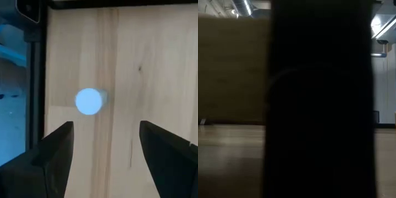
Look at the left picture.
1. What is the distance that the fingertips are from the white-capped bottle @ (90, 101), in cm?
Around 6.4 centimetres to the white-capped bottle @ (90, 101).
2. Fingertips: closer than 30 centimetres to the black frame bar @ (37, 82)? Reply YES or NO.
YES
